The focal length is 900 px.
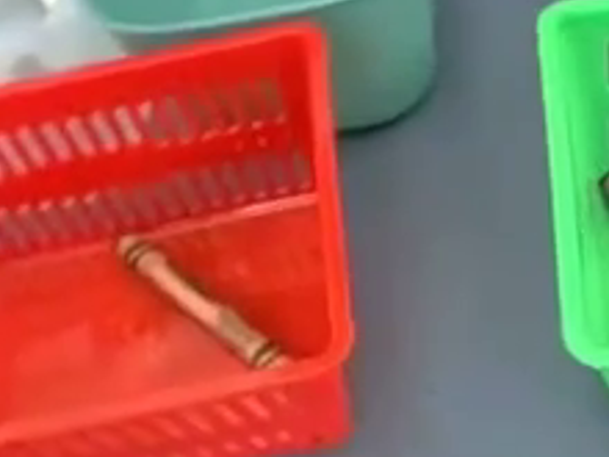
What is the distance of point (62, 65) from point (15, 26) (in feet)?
0.39

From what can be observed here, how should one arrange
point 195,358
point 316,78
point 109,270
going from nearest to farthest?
point 316,78 < point 195,358 < point 109,270

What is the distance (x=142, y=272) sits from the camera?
0.28 metres

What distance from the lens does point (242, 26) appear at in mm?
262

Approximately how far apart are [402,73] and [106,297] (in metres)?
0.11

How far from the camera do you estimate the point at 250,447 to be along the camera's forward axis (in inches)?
8.79

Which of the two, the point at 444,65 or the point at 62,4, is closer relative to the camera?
the point at 62,4

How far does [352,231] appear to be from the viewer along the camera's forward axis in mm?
281

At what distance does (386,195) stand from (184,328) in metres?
0.07

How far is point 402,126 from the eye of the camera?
0.993 feet

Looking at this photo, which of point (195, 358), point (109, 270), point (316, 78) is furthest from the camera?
point (109, 270)

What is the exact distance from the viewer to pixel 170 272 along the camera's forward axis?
0.28 m

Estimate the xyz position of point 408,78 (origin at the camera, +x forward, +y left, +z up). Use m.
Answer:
(0.292, -0.034, 0.047)

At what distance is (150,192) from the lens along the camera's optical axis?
0.956 feet

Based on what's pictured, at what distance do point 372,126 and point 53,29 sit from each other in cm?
9.7

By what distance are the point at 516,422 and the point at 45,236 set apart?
6.31 inches

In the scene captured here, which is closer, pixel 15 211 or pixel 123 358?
pixel 123 358

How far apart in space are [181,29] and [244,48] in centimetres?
2.0

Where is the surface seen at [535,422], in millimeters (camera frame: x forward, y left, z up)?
(223, -59, -50)

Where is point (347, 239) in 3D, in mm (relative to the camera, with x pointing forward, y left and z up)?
(280, -14, -4)

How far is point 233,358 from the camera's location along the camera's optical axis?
26.1 centimetres

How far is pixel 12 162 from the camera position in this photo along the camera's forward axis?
285mm
